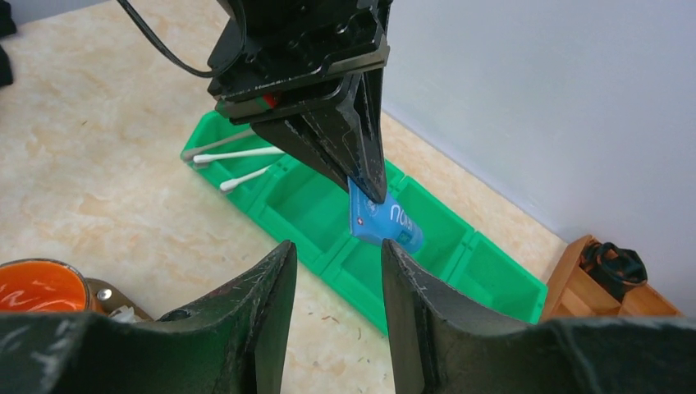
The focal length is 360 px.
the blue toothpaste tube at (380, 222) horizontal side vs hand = right
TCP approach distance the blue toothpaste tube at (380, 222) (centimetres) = 4
